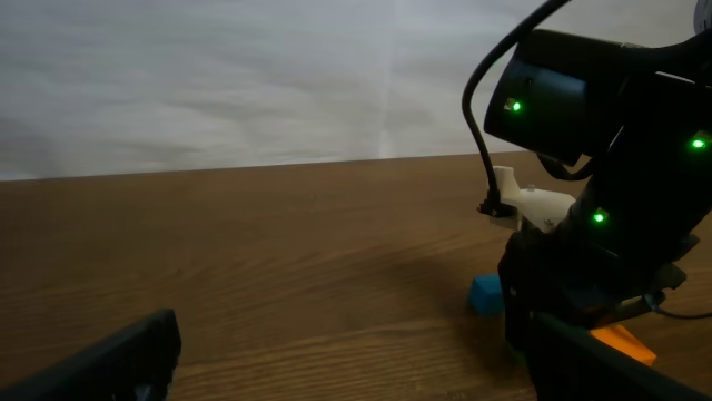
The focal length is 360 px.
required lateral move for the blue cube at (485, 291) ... Right.
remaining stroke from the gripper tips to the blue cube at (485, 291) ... 0.21m.
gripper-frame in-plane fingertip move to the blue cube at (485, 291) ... Right: 0.12m; down: 0.16m.
